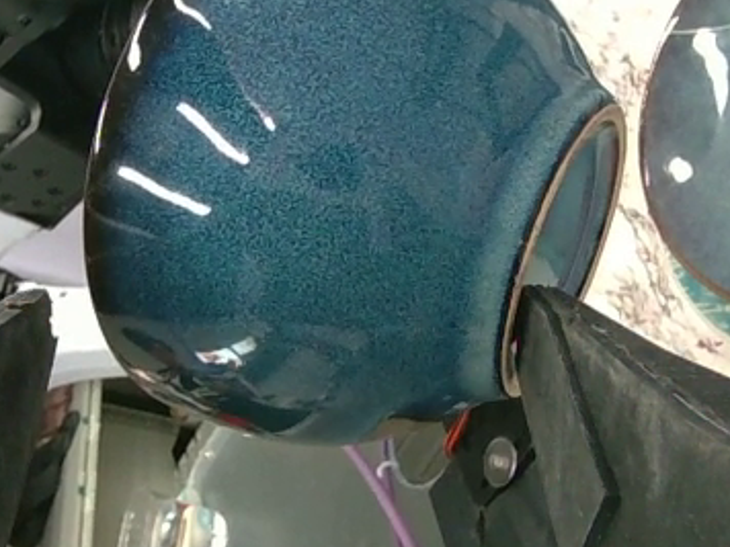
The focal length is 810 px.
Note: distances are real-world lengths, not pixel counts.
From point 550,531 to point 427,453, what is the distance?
13.8 centimetres

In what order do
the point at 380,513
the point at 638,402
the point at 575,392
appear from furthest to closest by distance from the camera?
the point at 380,513 → the point at 575,392 → the point at 638,402

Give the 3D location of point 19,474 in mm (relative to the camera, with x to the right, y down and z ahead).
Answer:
(-57, 33, 132)

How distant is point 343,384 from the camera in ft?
0.446

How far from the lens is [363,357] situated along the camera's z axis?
13.3 cm

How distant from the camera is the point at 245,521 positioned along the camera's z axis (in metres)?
0.856

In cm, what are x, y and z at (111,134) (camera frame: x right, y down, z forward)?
(-4.2, -2.3, 12.9)

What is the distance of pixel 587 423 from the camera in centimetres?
11.8

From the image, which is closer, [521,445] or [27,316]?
[27,316]

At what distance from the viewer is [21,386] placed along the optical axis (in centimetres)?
13.1

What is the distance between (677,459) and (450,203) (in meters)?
0.054

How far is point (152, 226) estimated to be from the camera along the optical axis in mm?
128

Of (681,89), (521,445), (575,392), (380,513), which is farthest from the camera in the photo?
(380,513)

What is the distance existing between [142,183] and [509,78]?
0.063m

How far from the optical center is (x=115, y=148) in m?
0.128

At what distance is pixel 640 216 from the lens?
47.4cm

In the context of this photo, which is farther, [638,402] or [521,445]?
[521,445]

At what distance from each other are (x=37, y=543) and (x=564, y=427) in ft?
8.518

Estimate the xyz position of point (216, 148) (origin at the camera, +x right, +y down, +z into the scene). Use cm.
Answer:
(-2.4, -2.0, 12.5)

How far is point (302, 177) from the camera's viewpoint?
12.5cm

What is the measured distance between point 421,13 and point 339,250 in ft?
0.138

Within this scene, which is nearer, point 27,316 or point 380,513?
point 27,316

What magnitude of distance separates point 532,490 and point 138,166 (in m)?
0.419
